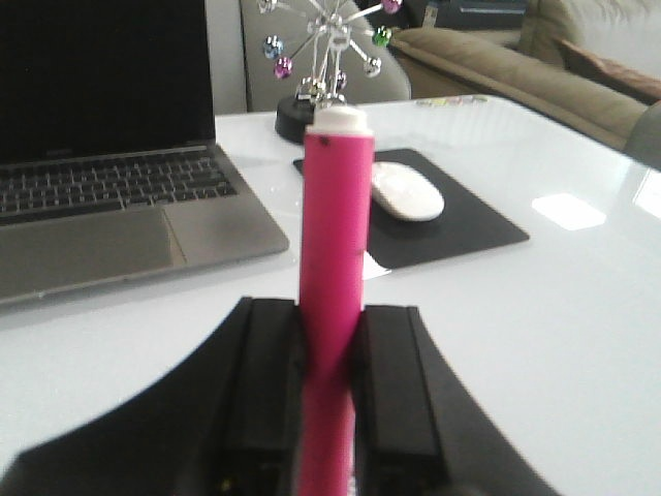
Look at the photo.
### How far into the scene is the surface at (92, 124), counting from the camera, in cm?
49.1 cm

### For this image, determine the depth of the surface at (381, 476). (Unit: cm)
7.3 cm

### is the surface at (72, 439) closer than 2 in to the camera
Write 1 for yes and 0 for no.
0

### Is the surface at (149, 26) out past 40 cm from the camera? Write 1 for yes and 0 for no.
1

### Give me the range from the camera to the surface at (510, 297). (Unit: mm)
399 mm

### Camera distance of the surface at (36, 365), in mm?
297 mm

